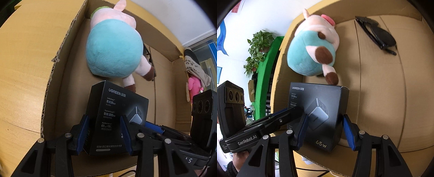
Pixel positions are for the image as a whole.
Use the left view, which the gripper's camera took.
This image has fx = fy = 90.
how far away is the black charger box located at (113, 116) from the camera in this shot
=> 0.115 metres from the camera.
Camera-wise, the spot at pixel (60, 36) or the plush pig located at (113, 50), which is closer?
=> The plush pig located at (113, 50).
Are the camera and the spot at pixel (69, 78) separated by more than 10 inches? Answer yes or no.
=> no
